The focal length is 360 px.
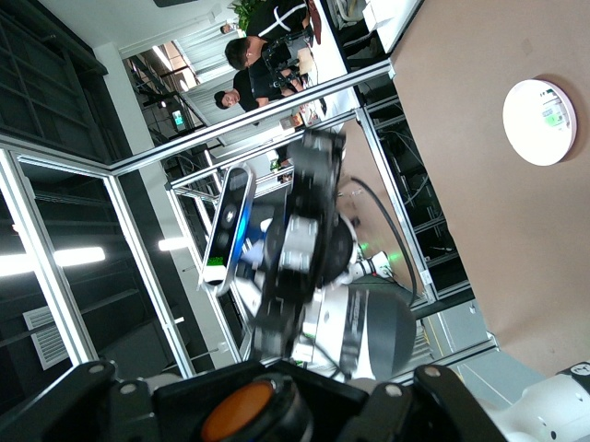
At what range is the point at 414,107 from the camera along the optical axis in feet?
4.301

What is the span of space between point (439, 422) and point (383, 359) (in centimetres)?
19.0

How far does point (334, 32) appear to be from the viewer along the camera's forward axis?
6.587 feet

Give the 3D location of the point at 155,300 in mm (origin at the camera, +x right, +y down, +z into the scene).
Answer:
(-528, 290, 1321)

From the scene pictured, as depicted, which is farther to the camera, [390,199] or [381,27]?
[390,199]

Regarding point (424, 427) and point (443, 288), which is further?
point (443, 288)

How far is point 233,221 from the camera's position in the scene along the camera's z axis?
0.259 m

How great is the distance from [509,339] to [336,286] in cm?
127.7

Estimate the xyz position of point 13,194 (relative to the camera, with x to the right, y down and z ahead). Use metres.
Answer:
(-0.663, -0.065, 0.825)

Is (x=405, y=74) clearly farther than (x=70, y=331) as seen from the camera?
Yes

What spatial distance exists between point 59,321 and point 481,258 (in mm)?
1279

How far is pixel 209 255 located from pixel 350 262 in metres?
0.112

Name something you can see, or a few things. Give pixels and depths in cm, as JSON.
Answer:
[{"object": "switch", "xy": [242, 412], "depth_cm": 9.4}]

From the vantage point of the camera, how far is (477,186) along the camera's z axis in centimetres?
109.9

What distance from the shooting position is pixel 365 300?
284mm

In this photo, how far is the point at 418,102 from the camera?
4.154 ft

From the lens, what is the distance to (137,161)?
1.330 meters

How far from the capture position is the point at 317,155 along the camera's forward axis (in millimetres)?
237
